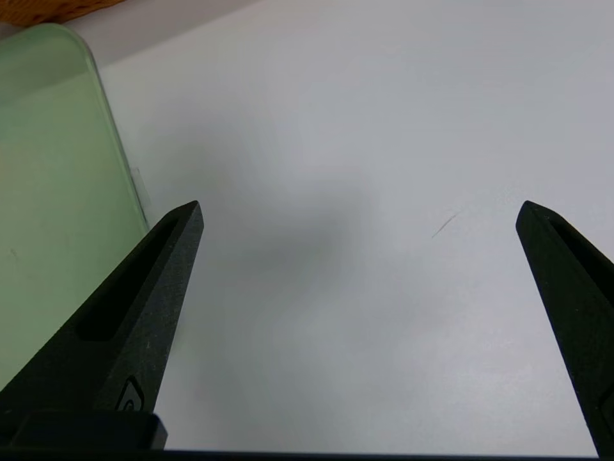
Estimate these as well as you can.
The camera sees point (508, 229) at a depth of 281 millimeters.
The camera sees point (245, 200) at a depth of 306 millimeters.
The camera sees point (518, 153) at a depth of 285 millimeters.
The camera sees point (148, 303) at a depth of 83 millimeters.
